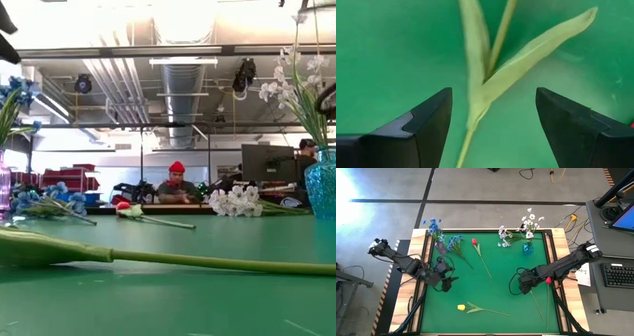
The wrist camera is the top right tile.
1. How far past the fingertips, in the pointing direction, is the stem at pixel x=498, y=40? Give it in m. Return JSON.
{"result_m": 0.017}
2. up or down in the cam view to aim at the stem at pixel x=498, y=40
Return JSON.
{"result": "up"}
